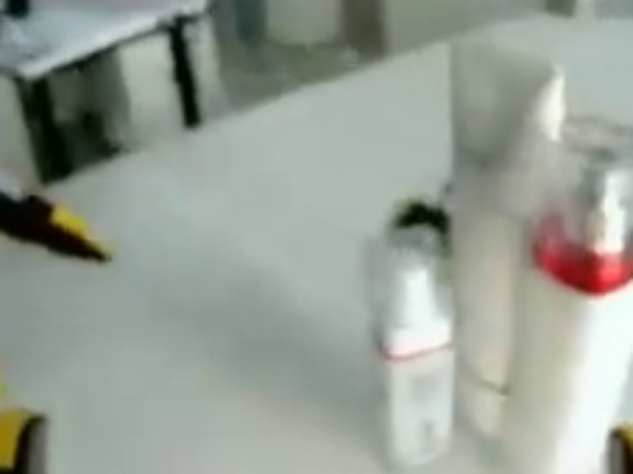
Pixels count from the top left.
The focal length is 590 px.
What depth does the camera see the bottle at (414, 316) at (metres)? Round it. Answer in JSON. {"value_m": 0.21}
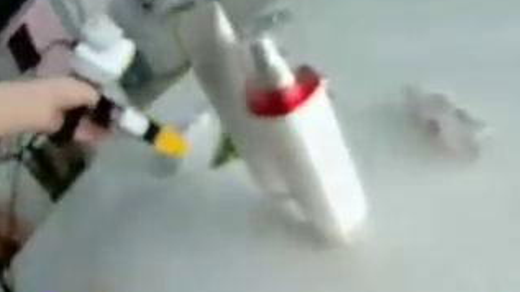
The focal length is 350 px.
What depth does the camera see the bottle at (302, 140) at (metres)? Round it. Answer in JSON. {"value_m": 0.20}
